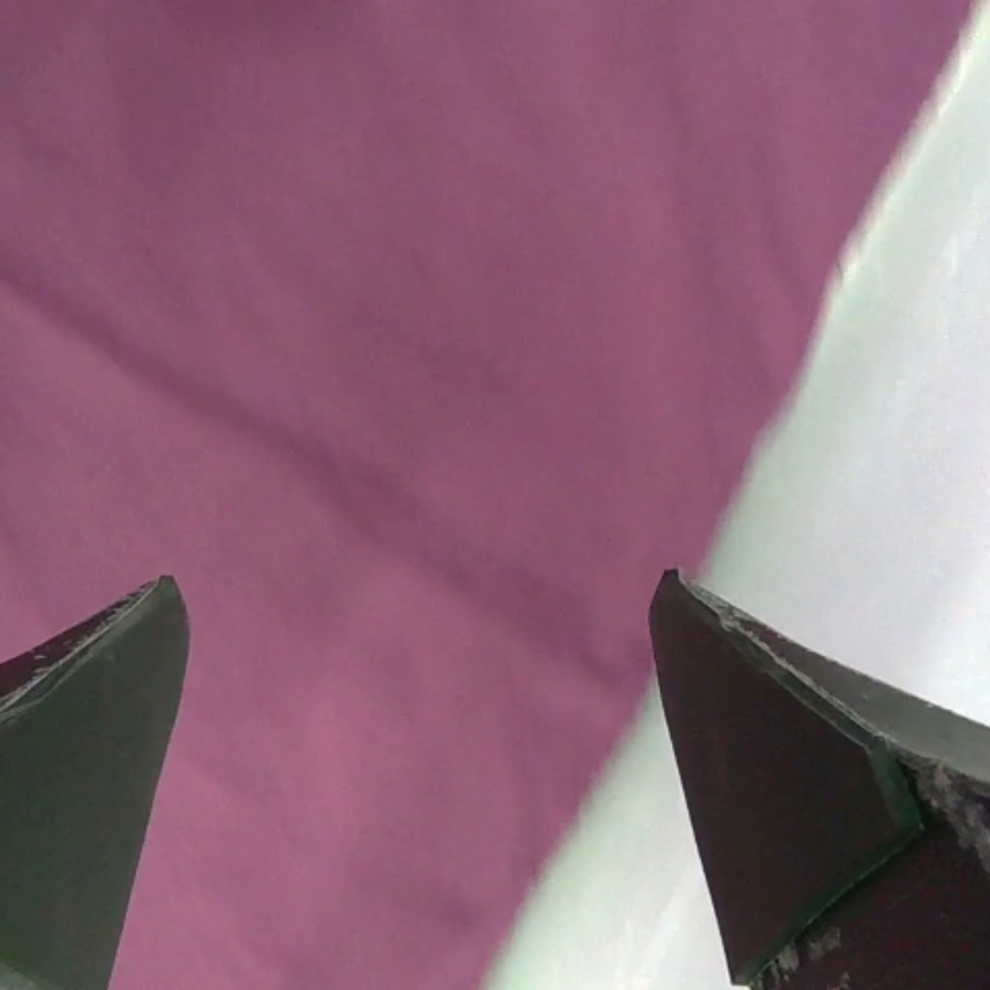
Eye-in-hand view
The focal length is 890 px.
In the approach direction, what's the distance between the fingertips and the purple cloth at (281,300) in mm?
About 120 mm along the axis.
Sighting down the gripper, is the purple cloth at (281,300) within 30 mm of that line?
no
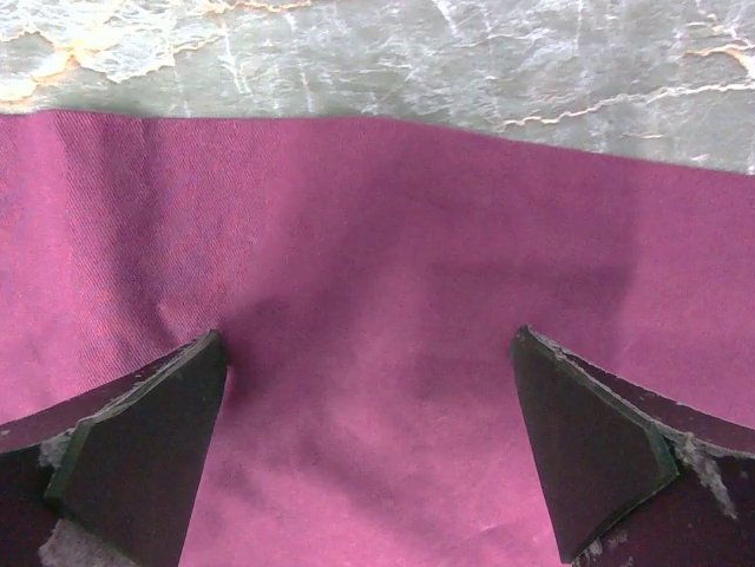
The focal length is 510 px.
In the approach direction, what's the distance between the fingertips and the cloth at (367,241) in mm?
About 23 mm along the axis.
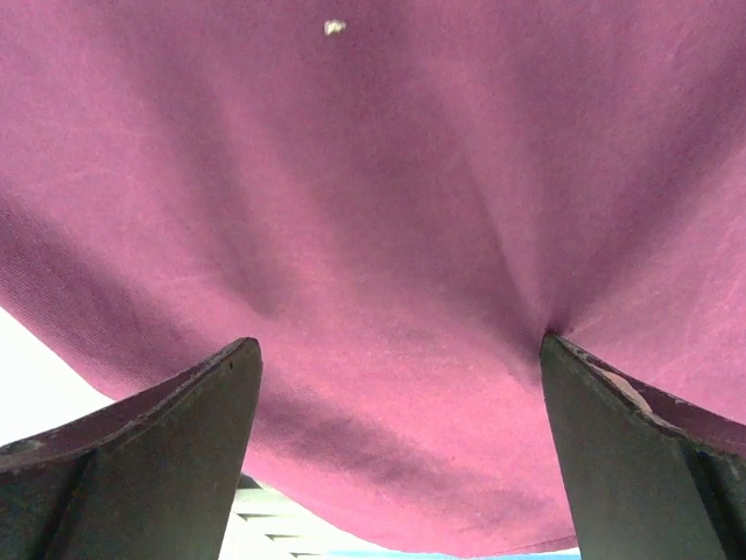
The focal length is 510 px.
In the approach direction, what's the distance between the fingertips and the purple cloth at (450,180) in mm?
About 9 mm along the axis.
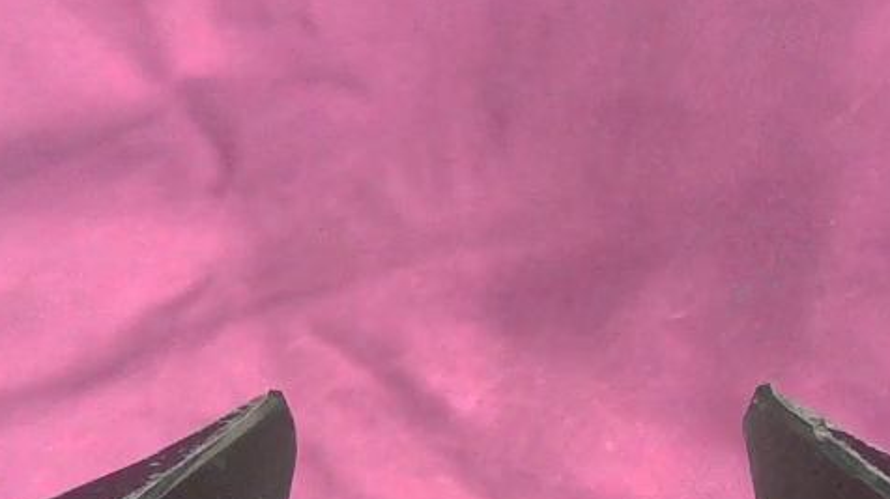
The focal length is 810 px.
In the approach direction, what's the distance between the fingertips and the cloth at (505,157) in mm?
About 90 mm along the axis.
